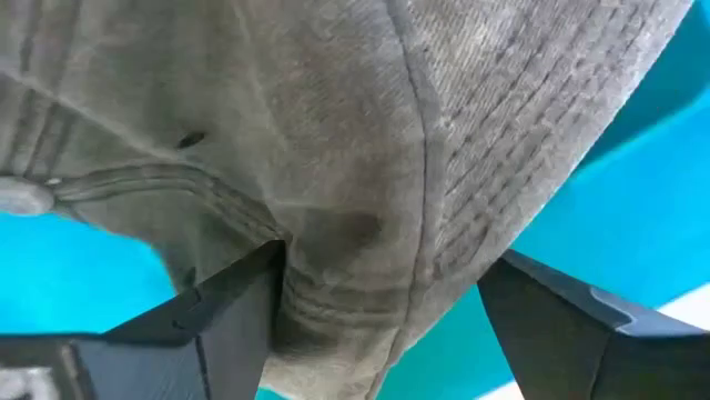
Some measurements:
Question: If the image were mistakenly rotated a full 360 degrees, which side of centre would the top button @ (26, 198) land on, right or left?
(1) right
(2) left
Answer: 2

Question: If someone wants the gripper to touch the top button @ (26, 198), which way, right or left, should they move it in the camera's view?
(1) left
(2) right
Answer: 1

